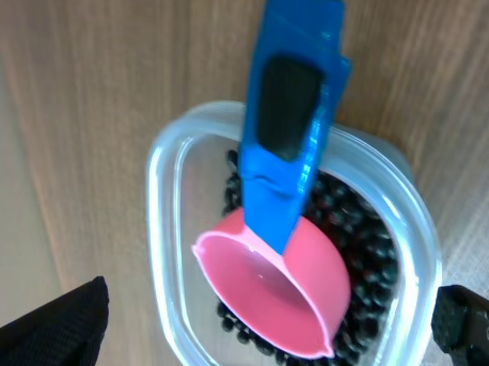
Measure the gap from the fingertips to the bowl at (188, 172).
Approximately 3.0 inches
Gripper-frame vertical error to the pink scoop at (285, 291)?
Down by 2.2 inches
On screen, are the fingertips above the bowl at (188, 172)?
No
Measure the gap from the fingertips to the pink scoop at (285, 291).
Approximately 3.2 inches
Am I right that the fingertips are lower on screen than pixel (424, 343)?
No
